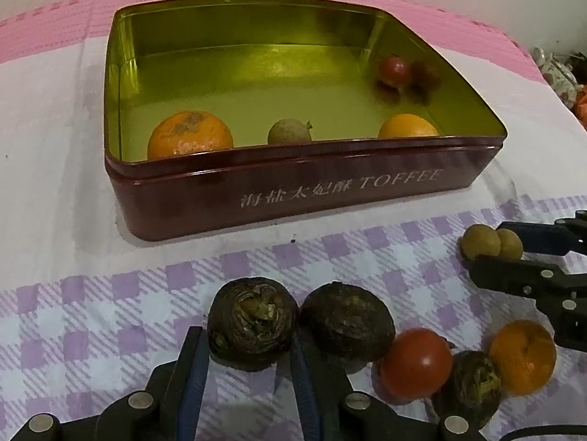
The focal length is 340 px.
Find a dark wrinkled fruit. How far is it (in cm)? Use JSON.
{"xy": [252, 312], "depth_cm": 11.7}
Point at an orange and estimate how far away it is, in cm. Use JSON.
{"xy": [192, 130], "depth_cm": 14.5}
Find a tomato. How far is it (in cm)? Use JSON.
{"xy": [416, 363], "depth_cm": 11.4}
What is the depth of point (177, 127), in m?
0.145
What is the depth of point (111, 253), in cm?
14.9
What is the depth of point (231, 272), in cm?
15.1
